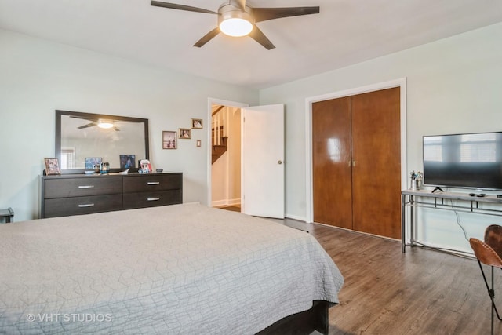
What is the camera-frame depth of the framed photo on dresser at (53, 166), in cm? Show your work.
Opposite edges: (52, 157), (52, 174)
Actual size parallel to the image plane ≈ 19.6 cm
Size in the image = 174 - 157 = 17 px
Focal length ≈ 260 px
Distance from the camera = focal length · actual size / size in the image = 260 · 19.6 / 17 = 299.8 cm
